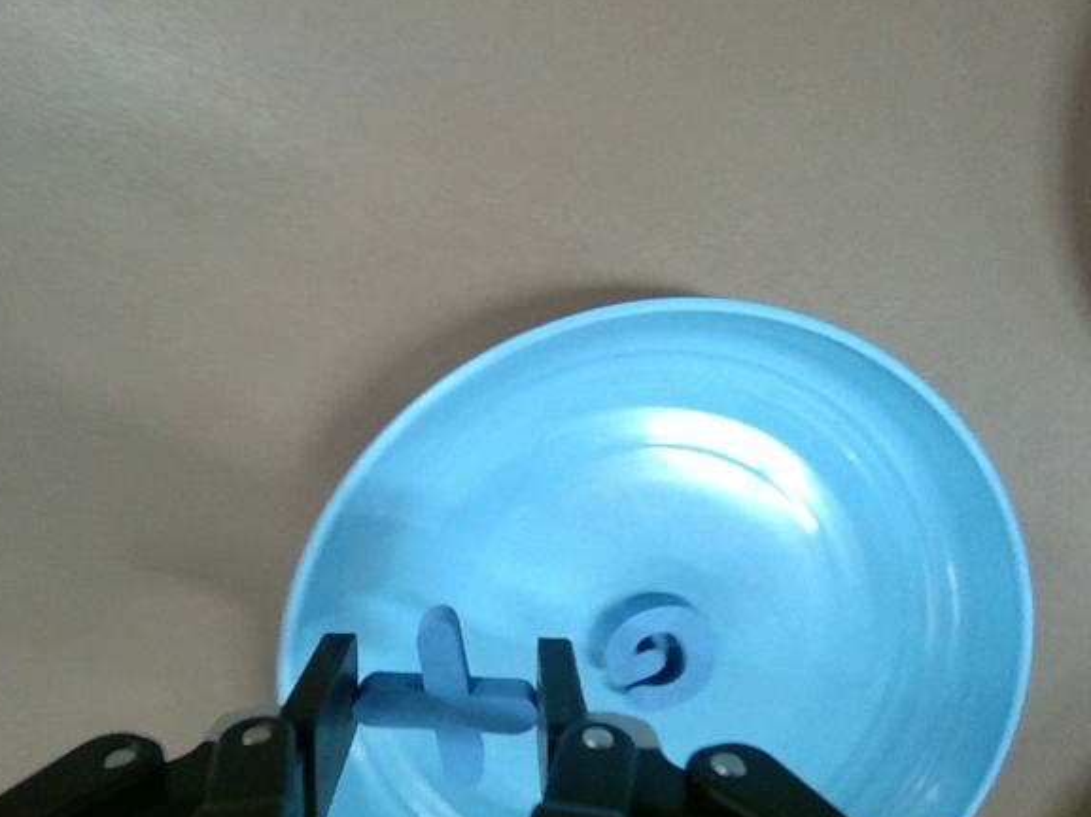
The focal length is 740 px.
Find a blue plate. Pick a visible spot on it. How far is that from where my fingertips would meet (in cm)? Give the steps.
Where the fingertips would meet: pixel (446, 697), depth ~ 16.4 cm
Blue plate: pixel (732, 460), depth ~ 20.1 cm
Ahead = object depth - fingertip depth = 20.1 - 16.4 = 3.7 cm
Right of the fingertips ~ 7.6 cm
Down from the fingertips ~ -5.1 cm
Distance = sqrt(ahead**2 + right**2 + down**2) = sqrt(3.7**2 + 7.6**2 + (-5.1)**2) = 9.9 cm
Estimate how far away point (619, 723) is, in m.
0.136
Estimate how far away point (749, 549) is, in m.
0.207
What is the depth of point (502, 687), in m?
0.159
